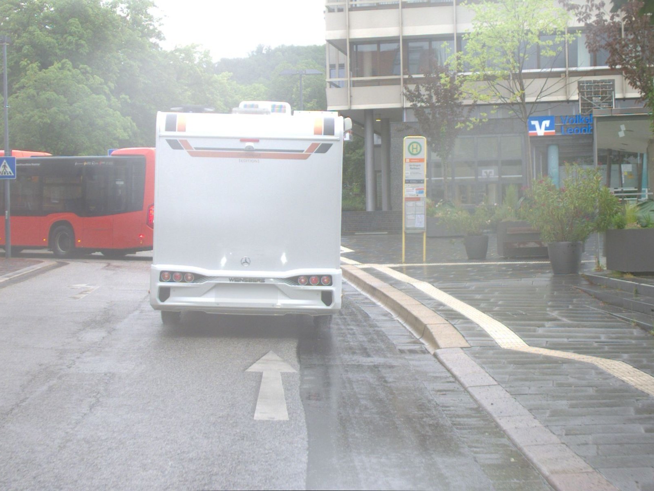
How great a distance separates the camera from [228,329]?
16.1 meters

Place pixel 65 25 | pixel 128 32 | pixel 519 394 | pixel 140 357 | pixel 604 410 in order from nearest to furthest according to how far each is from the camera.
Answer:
pixel 604 410 < pixel 519 394 < pixel 140 357 < pixel 65 25 < pixel 128 32

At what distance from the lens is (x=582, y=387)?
1181cm

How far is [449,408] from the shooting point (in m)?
11.0

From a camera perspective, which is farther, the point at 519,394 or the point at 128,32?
the point at 128,32

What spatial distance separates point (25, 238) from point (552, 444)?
33162 millimetres

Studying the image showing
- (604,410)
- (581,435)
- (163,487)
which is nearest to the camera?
(163,487)

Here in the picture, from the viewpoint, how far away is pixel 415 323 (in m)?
18.8

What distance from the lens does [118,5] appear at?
204 ft

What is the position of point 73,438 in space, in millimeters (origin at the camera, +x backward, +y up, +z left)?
(-9184, -1255, 1665)

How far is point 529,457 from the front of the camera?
8.84 meters

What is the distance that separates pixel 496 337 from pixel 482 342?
34 cm

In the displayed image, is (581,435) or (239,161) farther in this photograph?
(239,161)

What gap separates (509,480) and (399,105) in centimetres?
5935

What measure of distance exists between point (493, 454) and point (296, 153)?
7.63 meters

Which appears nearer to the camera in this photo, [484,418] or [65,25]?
[484,418]

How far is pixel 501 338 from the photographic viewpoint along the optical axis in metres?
15.8

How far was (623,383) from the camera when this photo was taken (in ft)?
39.9

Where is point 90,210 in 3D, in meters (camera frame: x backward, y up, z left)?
(-39.08, 0.97, 6.63)

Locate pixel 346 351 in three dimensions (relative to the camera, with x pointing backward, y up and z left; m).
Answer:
(-16.06, -1.20, -0.22)

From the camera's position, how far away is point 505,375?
41.6ft

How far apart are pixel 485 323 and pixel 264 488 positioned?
9710 mm

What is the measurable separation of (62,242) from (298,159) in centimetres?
2476
